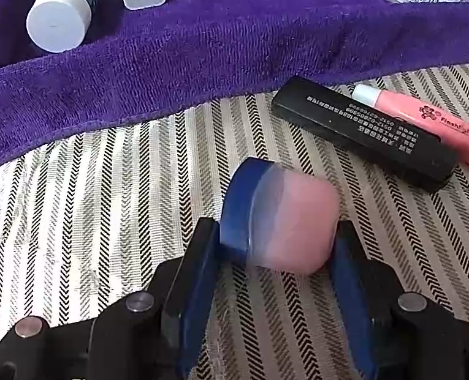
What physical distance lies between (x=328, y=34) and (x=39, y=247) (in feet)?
0.48

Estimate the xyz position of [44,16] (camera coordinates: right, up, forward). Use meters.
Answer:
(-0.104, 0.087, 0.165)

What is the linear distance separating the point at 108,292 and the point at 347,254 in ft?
0.26

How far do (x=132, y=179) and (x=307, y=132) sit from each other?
0.07 meters

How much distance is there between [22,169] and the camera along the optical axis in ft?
0.50

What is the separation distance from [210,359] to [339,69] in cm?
13.1

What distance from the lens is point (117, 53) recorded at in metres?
0.14

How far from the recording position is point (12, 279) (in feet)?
0.41

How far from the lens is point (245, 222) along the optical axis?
0.11 m

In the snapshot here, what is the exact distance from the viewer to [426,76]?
0.548 feet

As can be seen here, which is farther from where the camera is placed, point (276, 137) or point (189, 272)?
point (276, 137)

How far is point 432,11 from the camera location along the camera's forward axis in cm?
13.9

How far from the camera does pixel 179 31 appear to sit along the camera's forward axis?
0.446 ft

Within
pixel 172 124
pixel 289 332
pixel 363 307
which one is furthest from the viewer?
pixel 172 124

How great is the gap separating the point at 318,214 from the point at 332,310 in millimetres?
32

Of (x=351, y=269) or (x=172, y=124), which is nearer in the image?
(x=351, y=269)

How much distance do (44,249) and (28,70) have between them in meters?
0.07

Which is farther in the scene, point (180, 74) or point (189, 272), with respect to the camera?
point (180, 74)

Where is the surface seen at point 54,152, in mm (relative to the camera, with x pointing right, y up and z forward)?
(-81, 14, 156)

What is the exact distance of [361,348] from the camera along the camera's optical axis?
7.5 centimetres

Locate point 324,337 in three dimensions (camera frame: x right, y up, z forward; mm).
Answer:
(27, -47, 110)

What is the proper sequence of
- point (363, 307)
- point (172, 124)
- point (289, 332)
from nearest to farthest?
point (363, 307)
point (289, 332)
point (172, 124)

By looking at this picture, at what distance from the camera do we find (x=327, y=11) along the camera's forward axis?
0.450 feet
